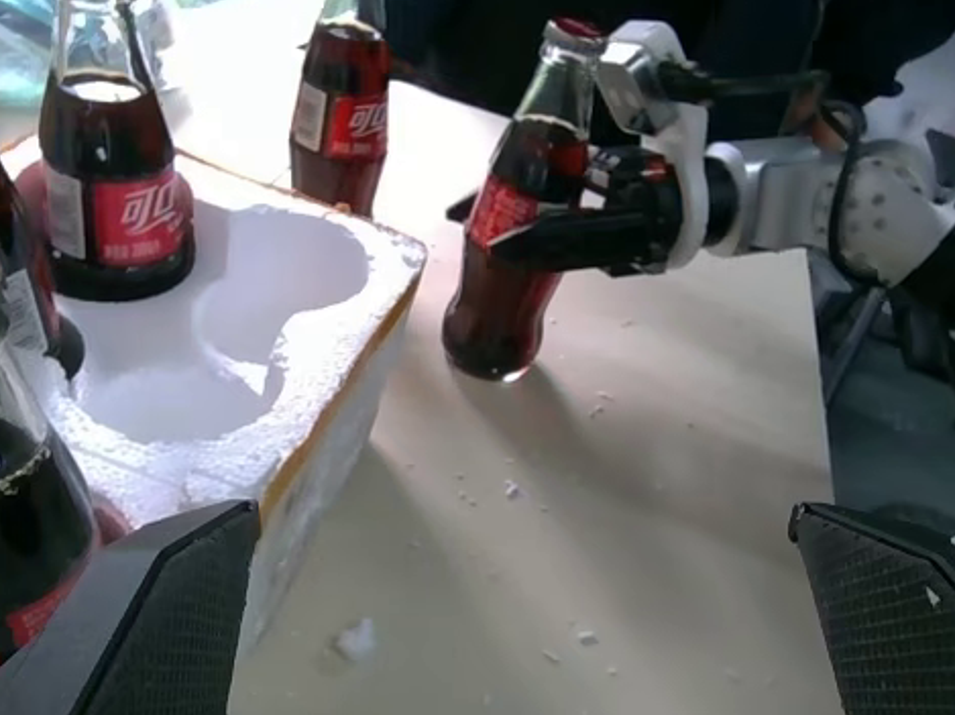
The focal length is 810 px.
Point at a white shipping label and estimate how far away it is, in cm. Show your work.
Pixel: (68, 239)
Edges: (64, 175), (67, 252)
Apparent size = sqrt((67 - 64)**2 + (252 - 175)**2) = 77 px
Actual size ~ 2.7 cm
Depth = focal length * actual size / apparent size = 810 * 2.7 / 77 = 28.4 cm
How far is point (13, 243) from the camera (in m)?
0.234
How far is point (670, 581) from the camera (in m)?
0.364
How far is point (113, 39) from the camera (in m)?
0.267
